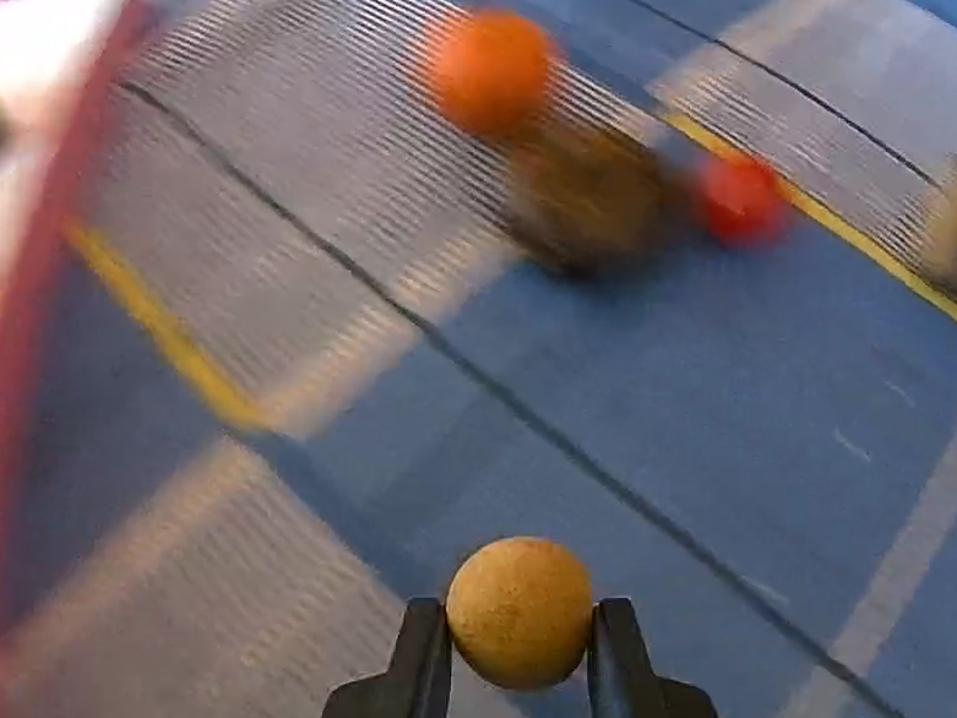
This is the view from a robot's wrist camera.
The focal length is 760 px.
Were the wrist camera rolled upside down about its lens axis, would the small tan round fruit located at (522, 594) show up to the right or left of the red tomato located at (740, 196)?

right

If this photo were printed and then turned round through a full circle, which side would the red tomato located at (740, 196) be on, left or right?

right

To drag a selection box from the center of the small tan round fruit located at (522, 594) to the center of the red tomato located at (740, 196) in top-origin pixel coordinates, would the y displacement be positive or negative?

negative

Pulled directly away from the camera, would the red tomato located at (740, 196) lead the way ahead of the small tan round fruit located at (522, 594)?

yes

